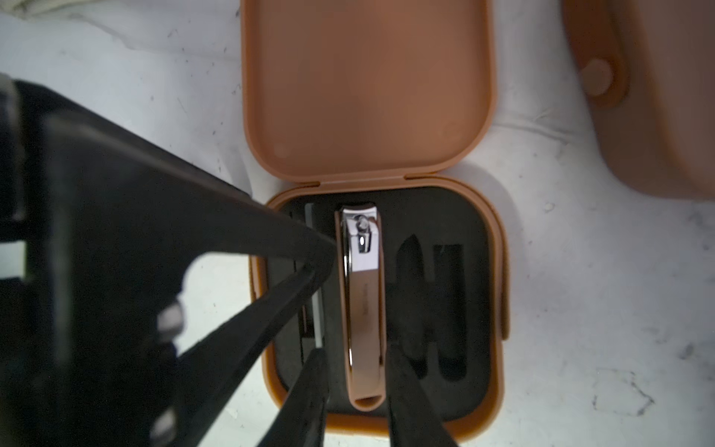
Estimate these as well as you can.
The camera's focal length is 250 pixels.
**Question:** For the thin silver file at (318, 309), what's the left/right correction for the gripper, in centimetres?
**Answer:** Probably 1.6 centimetres to the left.

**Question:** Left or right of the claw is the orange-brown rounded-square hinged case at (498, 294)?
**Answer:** Looks like right.

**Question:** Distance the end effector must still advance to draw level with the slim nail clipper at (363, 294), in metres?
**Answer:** Still 0.018 metres.

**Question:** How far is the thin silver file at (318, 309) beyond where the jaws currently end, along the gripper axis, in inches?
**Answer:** Approx. 0.8 inches.

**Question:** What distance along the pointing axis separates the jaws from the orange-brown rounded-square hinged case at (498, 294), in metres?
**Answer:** Something like 0.016 metres.

